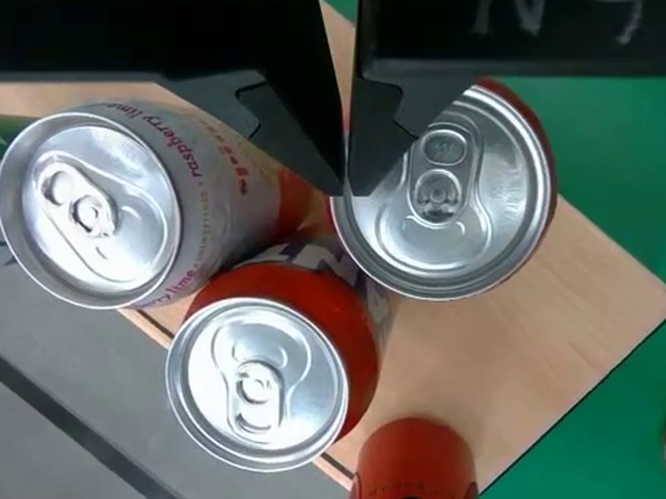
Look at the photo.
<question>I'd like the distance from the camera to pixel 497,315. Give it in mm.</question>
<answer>236 mm</answer>
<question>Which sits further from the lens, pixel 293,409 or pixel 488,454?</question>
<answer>pixel 488,454</answer>
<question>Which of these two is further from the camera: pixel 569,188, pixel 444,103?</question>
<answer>pixel 569,188</answer>
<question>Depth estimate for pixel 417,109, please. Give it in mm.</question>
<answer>64 mm</answer>
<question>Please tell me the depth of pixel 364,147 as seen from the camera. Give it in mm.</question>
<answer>78 mm</answer>
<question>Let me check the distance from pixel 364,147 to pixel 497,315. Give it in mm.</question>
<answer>184 mm</answer>
